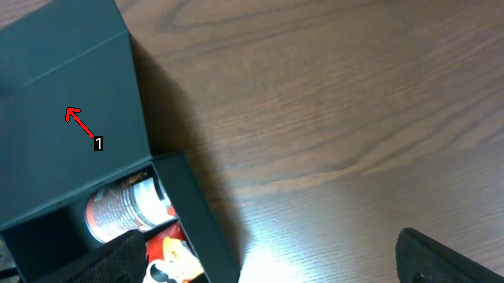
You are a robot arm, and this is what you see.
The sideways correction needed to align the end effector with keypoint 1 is 239 mm to the left.
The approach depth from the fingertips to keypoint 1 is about 241 mm.
